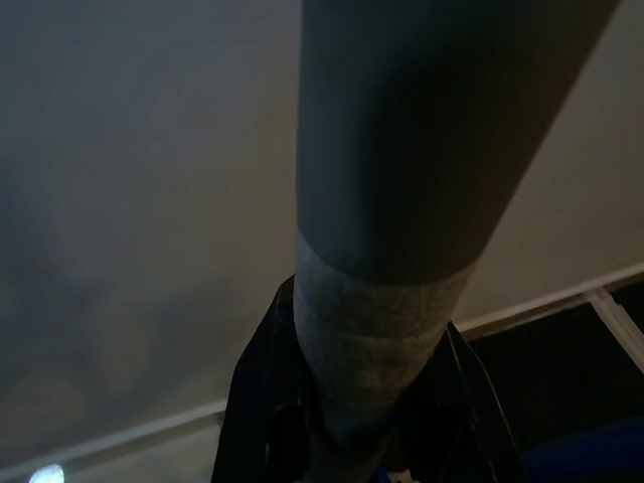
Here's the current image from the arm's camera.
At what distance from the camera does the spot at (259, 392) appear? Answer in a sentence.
From the viewpoint of this photo, the spot at (259, 392) is 6.4 cm away.
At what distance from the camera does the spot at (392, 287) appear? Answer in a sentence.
From the viewpoint of this photo, the spot at (392, 287) is 5.2 cm away.
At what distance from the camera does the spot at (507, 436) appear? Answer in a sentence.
From the viewpoint of this photo, the spot at (507, 436) is 6.3 cm away.
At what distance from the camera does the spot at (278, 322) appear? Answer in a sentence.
From the viewpoint of this photo, the spot at (278, 322) is 7.2 cm away.
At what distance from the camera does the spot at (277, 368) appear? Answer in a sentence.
From the viewpoint of this photo, the spot at (277, 368) is 6.6 cm away.
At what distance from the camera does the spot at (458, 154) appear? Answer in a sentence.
From the viewpoint of this photo, the spot at (458, 154) is 4.5 cm away.
